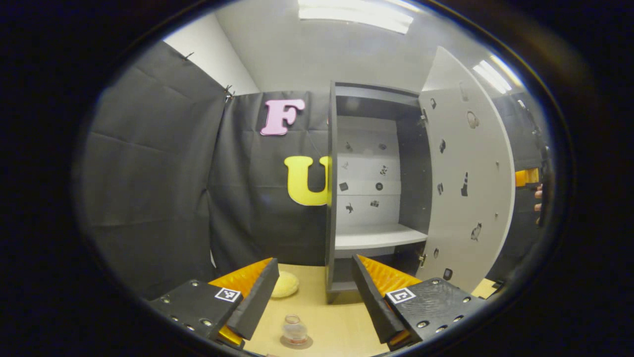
The distance from the camera to pixel column 398, row 158 is 76.4 cm.
In this image, the depth of the yellow sponge at pixel column 285, row 285 is roughly 51.4 cm.
Between pixel column 278, row 227 and the cabinet at pixel column 331, row 198, the greater distance from the camera belongs to pixel column 278, row 227.
Pixel column 363, row 103 has a depth from the camera of 59.3 cm.
The camera is separated from pixel column 398, row 212 by 74.2 cm.
